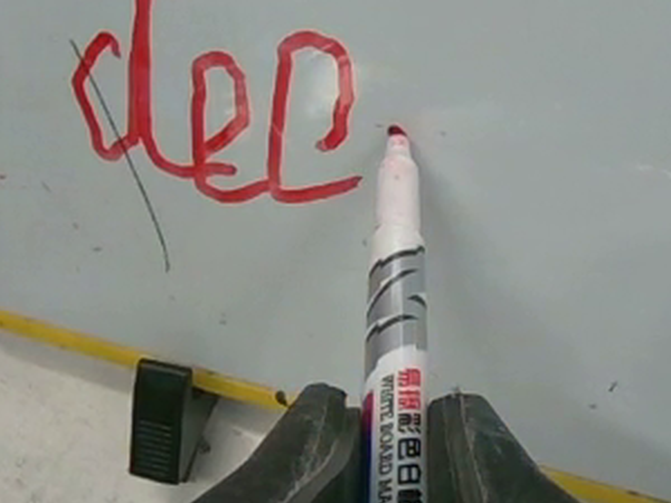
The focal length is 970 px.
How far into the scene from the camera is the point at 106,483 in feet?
0.864

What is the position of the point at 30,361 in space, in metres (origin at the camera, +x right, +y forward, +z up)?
(-0.086, 0.281, -0.031)

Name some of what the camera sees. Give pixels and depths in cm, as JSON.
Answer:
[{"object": "marker", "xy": [394, 327], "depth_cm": 15.1}]

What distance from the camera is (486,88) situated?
186 mm

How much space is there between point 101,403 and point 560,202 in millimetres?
146

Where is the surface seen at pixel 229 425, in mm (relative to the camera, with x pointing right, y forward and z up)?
(-28, 264, -47)

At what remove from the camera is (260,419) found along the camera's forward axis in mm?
263

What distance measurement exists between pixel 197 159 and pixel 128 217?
0.086ft

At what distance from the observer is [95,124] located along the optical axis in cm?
22.2

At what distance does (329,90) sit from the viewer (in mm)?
198

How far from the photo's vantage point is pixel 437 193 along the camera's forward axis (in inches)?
7.87

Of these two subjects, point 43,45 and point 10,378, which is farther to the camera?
point 10,378

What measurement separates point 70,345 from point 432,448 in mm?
155

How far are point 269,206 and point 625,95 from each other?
0.081 m

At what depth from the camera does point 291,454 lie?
10.9cm

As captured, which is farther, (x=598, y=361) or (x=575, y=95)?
(x=598, y=361)

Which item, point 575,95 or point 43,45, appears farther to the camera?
point 43,45

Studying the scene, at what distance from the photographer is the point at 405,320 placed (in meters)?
0.152
